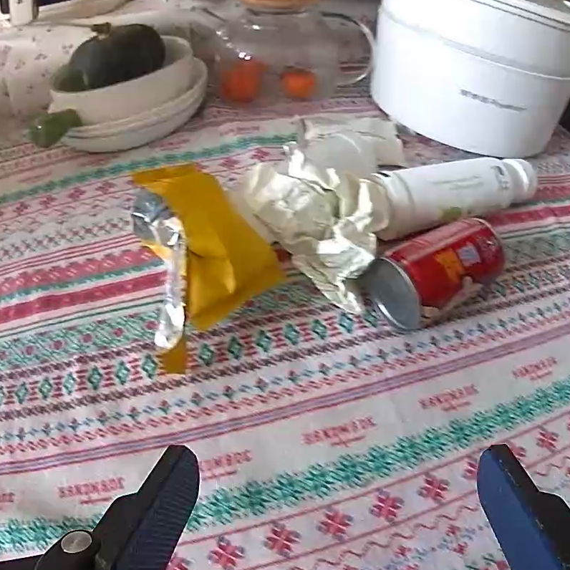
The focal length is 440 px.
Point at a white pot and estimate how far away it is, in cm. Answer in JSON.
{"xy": [479, 61], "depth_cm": 31.1}
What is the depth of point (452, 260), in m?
0.257
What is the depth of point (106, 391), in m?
0.228
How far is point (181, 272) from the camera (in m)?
0.227
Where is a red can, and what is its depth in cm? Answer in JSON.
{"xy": [415, 283], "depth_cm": 24.5}
